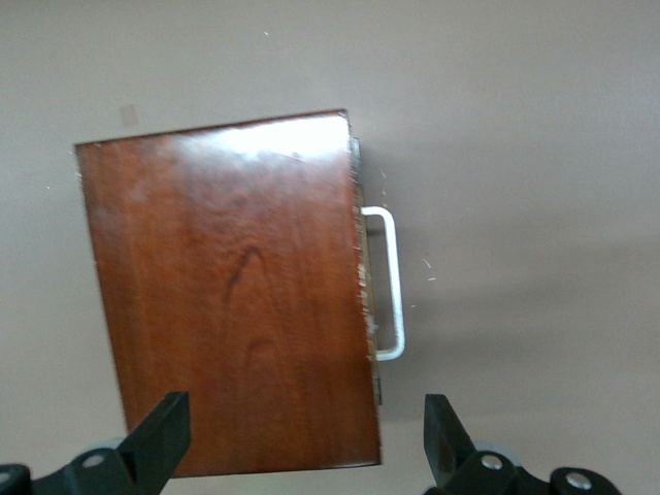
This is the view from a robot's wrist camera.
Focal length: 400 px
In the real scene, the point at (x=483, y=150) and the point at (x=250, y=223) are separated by 353 mm, point to point.
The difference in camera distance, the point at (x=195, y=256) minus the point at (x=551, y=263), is -186 mm.
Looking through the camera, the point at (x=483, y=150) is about 547 mm away.
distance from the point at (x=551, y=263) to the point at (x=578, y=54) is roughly 280 mm
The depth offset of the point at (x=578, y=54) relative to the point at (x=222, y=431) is 124 mm.
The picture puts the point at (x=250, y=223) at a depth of 368 mm.
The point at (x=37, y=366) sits 633 mm from the camera.
